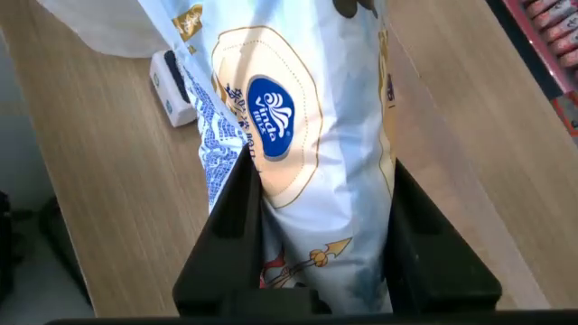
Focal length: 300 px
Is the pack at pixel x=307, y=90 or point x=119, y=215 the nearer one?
The pack at pixel x=307, y=90, I think.
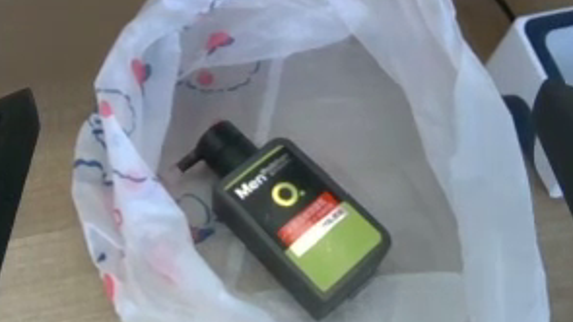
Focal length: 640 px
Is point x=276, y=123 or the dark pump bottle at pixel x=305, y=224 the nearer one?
The dark pump bottle at pixel x=305, y=224, I think.
